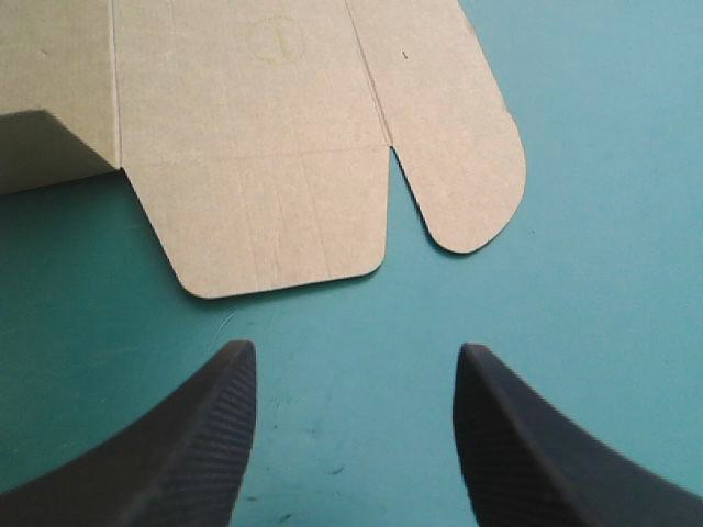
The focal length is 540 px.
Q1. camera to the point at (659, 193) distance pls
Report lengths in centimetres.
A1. approx. 40.2 cm

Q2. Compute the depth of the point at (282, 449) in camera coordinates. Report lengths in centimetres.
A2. approx. 29.0 cm

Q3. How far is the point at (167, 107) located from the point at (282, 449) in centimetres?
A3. approx. 24.7 cm

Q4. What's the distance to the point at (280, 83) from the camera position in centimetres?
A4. approx. 41.6 cm

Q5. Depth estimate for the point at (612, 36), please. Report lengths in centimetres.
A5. approx. 48.6 cm

